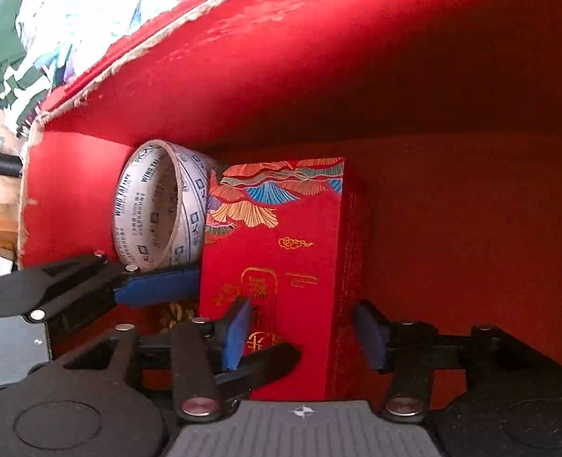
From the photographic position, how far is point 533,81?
9.0 cm

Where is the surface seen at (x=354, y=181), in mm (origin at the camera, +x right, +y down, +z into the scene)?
(33, -21, 154)

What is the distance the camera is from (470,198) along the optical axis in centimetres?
15.0

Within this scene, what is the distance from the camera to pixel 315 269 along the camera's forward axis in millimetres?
144

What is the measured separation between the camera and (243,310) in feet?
0.41

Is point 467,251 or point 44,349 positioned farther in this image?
point 467,251

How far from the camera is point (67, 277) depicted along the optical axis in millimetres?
157

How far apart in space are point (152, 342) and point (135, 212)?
0.559 feet

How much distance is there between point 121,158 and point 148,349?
0.602 ft

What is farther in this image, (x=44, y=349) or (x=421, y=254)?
(x=421, y=254)

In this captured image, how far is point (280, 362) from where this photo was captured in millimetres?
135

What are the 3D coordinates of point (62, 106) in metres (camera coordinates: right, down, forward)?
(-0.114, -0.061, 0.146)

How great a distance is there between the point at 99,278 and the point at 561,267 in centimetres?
22.5

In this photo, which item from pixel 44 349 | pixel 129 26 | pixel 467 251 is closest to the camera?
pixel 44 349

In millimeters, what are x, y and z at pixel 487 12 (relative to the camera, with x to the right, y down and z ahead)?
(53, -56, 66)

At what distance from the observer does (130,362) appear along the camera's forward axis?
6.9 centimetres

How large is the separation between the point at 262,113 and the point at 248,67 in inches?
1.70

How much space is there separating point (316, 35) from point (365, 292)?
130mm

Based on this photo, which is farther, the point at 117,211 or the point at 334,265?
the point at 117,211

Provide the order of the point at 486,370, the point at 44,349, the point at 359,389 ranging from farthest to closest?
1. the point at 359,389
2. the point at 44,349
3. the point at 486,370

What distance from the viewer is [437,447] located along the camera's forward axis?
0.144 ft

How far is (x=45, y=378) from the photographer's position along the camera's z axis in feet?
0.18

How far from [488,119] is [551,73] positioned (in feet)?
0.16
